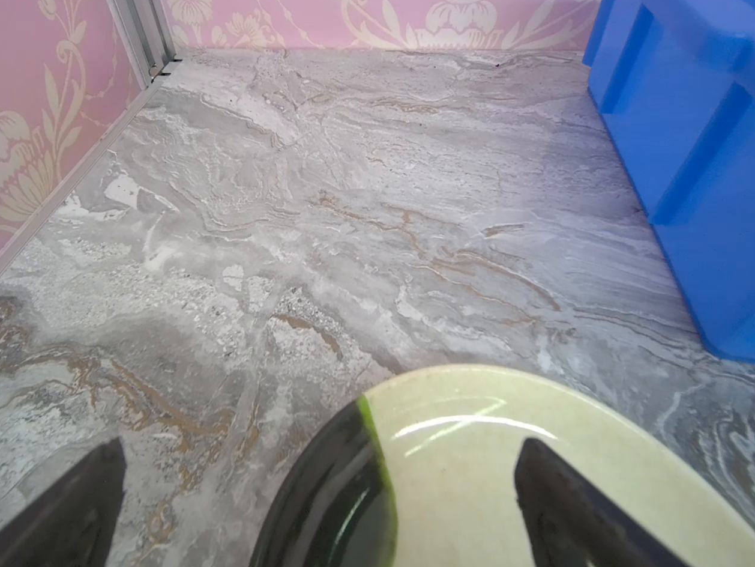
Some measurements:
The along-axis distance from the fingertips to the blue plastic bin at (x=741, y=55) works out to 9.1 centimeters.
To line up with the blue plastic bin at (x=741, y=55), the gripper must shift right.
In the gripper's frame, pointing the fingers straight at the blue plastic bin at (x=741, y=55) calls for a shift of 14.9 centimeters to the right and 7.6 centimeters up.
